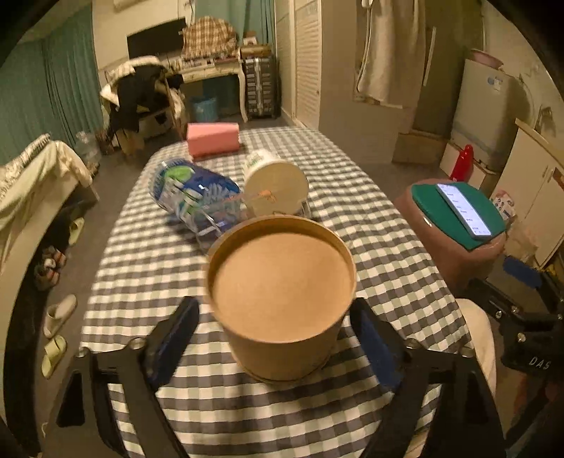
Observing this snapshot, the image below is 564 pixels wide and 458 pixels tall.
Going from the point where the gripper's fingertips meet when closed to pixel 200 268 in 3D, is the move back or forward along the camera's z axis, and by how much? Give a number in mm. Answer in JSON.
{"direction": "forward", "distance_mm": 74}

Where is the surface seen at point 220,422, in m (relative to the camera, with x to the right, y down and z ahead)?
(-0.037, 0.126, 0.107)

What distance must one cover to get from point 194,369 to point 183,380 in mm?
14

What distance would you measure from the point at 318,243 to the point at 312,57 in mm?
1473

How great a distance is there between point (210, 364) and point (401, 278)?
185mm

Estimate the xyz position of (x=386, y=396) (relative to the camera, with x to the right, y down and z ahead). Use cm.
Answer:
(8.3, 11.5, 11.3)

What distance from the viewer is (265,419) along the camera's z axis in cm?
11.0

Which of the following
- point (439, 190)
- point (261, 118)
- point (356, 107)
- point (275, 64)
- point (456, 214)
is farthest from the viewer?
point (261, 118)

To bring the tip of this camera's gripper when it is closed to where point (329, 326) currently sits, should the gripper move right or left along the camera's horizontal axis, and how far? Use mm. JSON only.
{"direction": "right", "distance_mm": 22}

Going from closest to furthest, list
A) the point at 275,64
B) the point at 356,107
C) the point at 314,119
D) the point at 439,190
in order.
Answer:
1. the point at 439,190
2. the point at 356,107
3. the point at 314,119
4. the point at 275,64

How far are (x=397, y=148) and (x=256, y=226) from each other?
1617mm

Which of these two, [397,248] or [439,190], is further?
[439,190]

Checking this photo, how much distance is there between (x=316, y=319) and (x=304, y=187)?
0.551 feet

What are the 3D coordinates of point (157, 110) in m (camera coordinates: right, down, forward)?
(-0.924, -1.035, 1.314)

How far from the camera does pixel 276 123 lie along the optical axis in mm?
1929

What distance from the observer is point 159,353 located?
0.207 feet

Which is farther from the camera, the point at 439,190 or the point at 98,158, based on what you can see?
the point at 98,158

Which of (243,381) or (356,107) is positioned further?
(356,107)

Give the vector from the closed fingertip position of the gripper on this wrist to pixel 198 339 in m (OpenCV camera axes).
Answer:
(-0.061, 0.044, 0.024)

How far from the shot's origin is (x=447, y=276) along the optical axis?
0.29 m

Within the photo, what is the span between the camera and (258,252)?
0.379ft

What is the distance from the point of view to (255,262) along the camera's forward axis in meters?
0.11

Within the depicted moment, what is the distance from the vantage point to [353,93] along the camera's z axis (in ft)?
3.17

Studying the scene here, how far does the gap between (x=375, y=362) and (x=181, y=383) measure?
0.452 ft

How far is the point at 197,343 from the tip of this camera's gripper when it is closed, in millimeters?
81

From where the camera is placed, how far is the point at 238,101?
2.08m

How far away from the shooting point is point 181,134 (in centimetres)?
163.0
